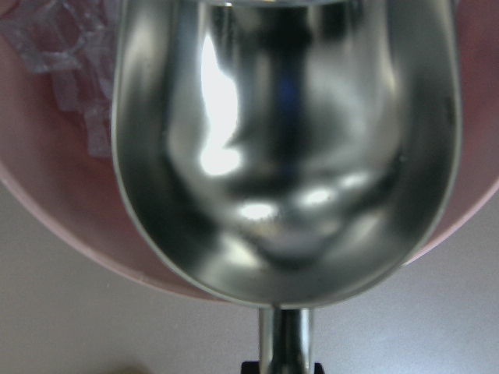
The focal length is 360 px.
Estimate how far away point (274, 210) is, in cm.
14.6
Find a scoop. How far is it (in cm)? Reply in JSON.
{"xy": [314, 209], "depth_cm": 14.7}
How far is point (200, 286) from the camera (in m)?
0.13
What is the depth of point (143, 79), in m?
0.15
